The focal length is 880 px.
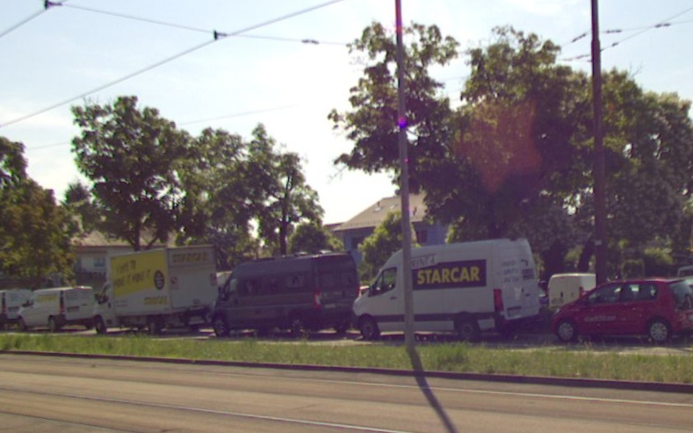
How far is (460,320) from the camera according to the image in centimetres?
2331

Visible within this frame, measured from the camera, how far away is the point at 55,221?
4696cm

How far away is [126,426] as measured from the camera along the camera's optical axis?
1067 centimetres

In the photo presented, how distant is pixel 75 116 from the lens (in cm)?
3947

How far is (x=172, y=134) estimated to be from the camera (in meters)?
38.1

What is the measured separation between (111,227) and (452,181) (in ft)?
64.1

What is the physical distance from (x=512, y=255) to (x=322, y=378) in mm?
9406

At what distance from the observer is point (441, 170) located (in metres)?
25.1

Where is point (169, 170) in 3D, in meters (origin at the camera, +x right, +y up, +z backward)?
(-6.35, 1.58, -32.56)

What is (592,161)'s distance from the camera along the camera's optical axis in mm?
24929

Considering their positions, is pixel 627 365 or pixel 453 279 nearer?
pixel 627 365

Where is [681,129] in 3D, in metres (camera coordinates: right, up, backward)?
(19.15, 4.83, -49.36)

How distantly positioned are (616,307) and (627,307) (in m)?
0.27

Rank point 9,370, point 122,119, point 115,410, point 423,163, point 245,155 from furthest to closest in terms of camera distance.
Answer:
point 122,119 → point 245,155 → point 423,163 → point 9,370 → point 115,410

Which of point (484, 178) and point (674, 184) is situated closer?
point (484, 178)

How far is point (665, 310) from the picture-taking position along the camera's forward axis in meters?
19.4

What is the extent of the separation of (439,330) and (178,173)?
13.4 meters

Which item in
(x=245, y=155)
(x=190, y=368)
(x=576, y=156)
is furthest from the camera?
(x=245, y=155)

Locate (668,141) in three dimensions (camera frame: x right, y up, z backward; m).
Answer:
(18.19, 4.10, -48.64)

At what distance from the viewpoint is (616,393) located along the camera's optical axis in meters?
11.0

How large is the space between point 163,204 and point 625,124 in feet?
71.2

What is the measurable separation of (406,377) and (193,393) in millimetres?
3346

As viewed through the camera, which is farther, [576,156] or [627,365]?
[576,156]
